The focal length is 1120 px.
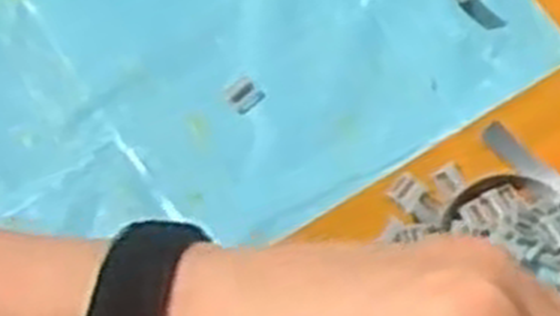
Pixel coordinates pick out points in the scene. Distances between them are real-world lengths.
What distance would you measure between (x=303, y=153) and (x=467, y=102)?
0.066m

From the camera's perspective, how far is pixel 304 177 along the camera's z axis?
41.0 centimetres

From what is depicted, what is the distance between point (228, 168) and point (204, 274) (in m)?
0.117

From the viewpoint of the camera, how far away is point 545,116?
1.388ft

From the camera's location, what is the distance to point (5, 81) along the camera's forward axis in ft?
1.401

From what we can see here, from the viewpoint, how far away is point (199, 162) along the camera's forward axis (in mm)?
413

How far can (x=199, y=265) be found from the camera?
30.3 cm

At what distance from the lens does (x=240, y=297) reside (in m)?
0.290

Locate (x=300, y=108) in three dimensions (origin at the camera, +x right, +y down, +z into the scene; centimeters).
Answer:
(0.8, -1.9, 42.5)

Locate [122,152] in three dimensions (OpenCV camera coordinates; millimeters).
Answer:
(-58, -2, 412)

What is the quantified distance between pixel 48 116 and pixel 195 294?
5.96 inches

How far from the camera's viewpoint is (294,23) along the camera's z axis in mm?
443

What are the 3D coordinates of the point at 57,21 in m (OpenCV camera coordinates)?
(-0.087, -0.053, 0.442)

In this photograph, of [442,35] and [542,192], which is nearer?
[542,192]

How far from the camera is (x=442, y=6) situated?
445mm

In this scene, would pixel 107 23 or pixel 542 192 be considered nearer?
pixel 542 192

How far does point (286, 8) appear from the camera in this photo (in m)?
0.447

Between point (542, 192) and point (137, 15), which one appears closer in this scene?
point (542, 192)

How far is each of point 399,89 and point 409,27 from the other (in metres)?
0.030

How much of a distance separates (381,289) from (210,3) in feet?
0.674

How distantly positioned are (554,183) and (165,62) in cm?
15.5
